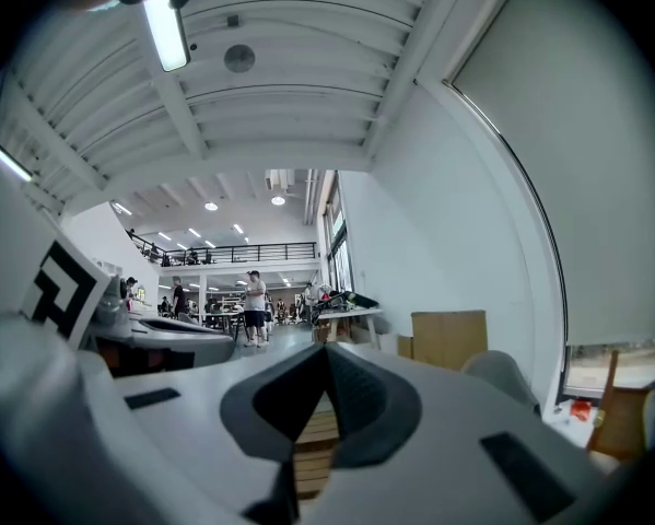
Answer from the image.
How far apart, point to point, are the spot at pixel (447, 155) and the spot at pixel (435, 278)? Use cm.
83.5 cm.
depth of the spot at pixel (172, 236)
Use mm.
5258 mm.
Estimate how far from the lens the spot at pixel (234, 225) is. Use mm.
5880 mm.
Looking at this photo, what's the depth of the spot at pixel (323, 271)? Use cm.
603.6 cm.
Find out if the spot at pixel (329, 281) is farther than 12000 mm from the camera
Nope.
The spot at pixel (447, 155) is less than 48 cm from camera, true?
Nope.
